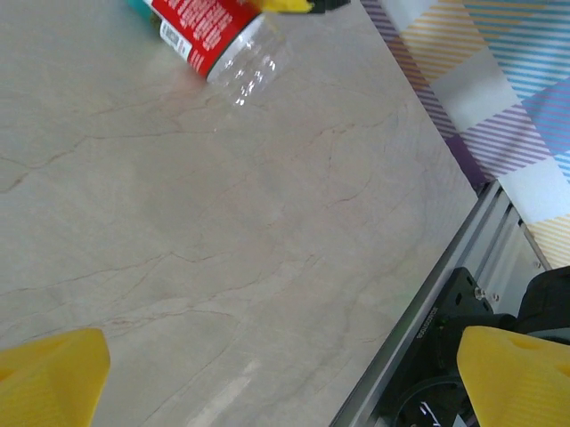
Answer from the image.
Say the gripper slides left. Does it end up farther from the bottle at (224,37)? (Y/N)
N
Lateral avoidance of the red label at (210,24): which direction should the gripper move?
right
